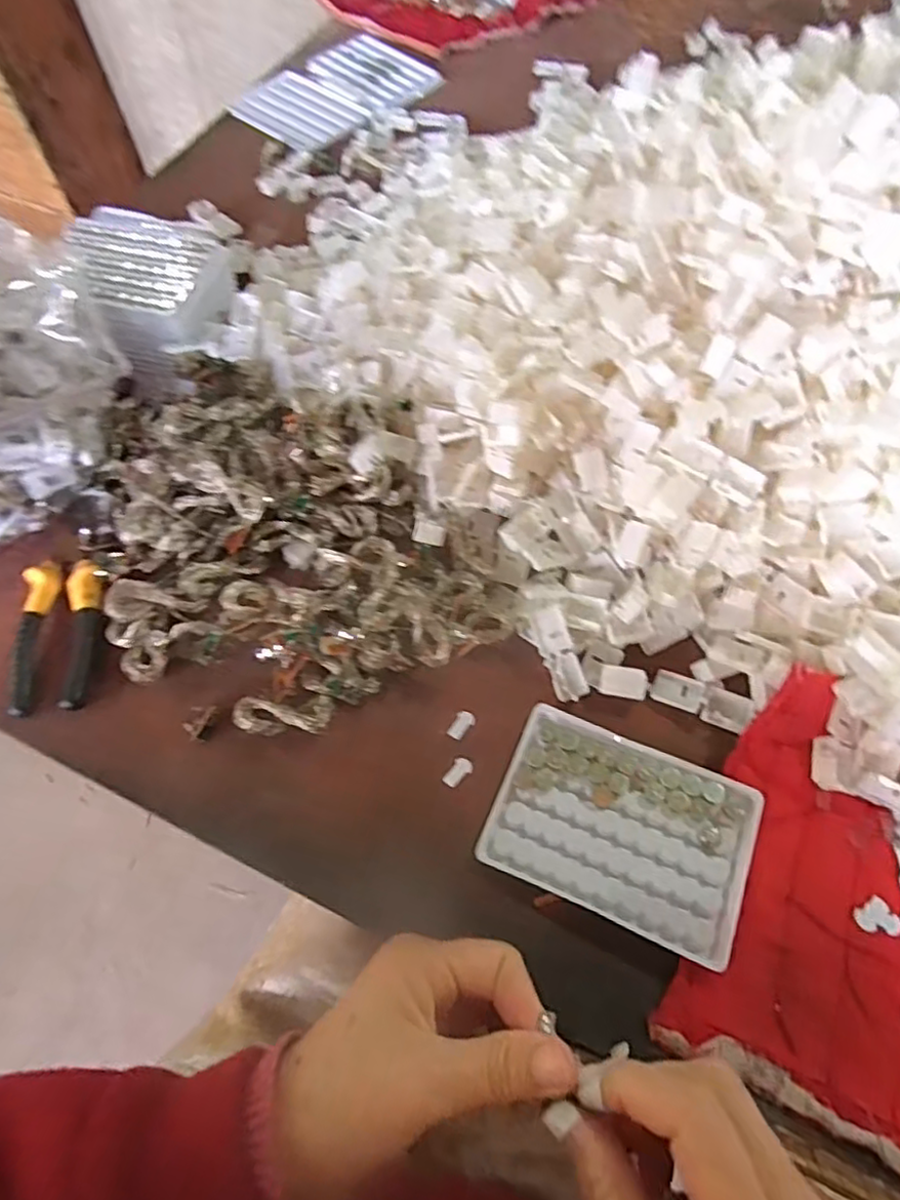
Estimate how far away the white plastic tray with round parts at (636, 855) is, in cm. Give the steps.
Edge pixels: (501, 783), (746, 885)
Real span ≈ 14.1 cm
Span in pixels = √((746 − 501)² + (885 − 783)²) = 265 px
Focal length ≈ 660 px
Depth = focal length × real span / span in pixels = 660 × 14.1 / 265 = 35.1 cm
